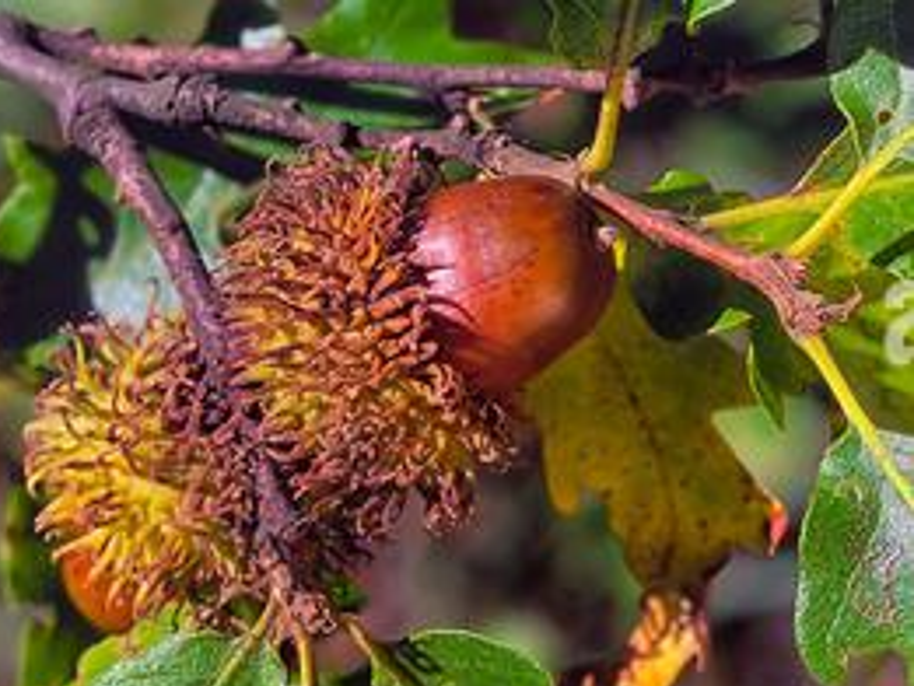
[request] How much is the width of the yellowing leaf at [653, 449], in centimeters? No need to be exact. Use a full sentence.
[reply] The yellowing leaf at [653, 449] is approximately 3 cm in width.
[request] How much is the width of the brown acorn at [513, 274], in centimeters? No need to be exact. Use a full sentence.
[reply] The brown acorn at [513, 274] is approximately 2 cm in width.
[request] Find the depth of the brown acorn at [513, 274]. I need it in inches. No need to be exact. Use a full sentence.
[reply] From where the picture was taken, the brown acorn at [513, 274] is about 18 in away.
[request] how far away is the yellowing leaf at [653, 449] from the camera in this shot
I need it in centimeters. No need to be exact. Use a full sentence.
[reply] Along the camera's viewing axis, the yellowing leaf at [653, 449] is 53 cm out.
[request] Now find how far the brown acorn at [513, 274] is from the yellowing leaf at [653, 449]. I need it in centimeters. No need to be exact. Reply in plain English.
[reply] Straight-line distance, the yellowing leaf at [653, 449] to the brown acorn at [513, 274]: 7 cm.
